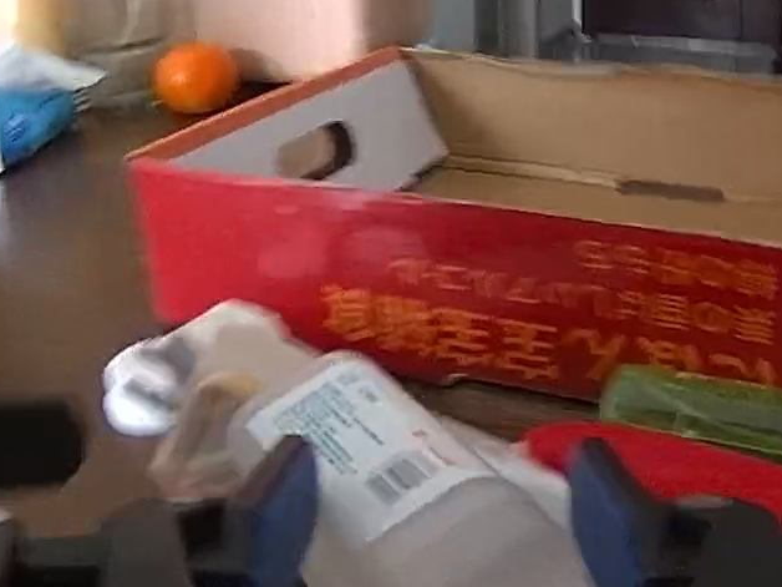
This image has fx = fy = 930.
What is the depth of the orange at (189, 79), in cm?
71.4
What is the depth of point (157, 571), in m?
0.08
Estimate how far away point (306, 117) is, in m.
0.44
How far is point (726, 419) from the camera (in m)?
0.24
